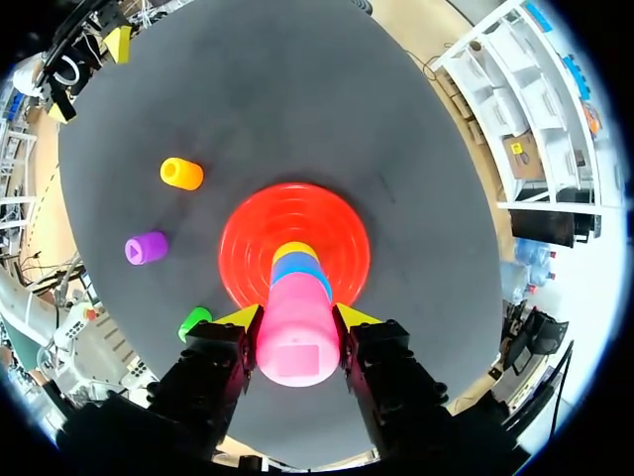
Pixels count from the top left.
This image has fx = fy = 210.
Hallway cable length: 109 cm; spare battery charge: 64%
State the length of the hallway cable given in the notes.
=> The hallway cable is 109 cm long.
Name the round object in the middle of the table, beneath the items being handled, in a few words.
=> A red plate or shallow dish
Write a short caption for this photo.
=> Robot gripper stacking cups over a table
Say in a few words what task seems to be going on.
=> Stacking colourful cups on a plate
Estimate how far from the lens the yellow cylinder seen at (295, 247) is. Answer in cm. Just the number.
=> 19.9
